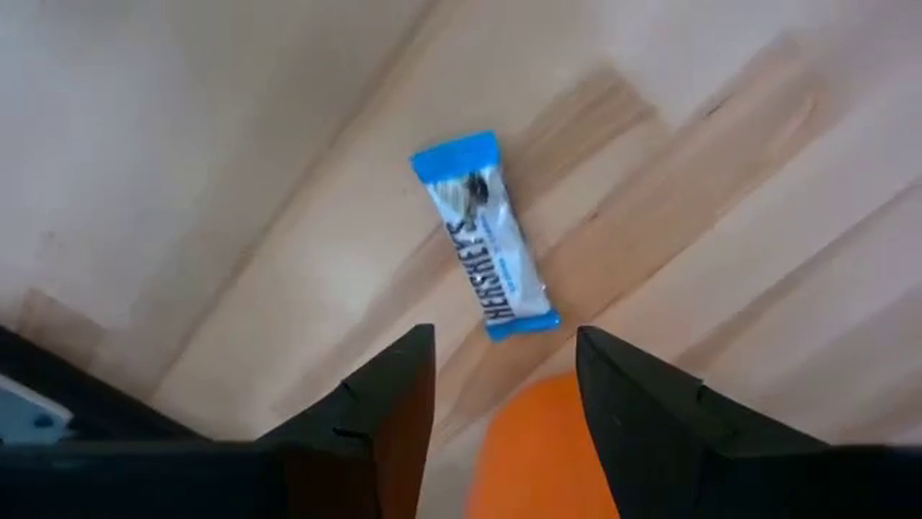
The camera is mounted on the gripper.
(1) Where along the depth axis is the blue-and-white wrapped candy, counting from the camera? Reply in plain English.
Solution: Looks like 19.6 cm.
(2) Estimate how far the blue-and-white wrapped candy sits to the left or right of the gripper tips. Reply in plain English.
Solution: For the blue-and-white wrapped candy: 0.3 cm left.
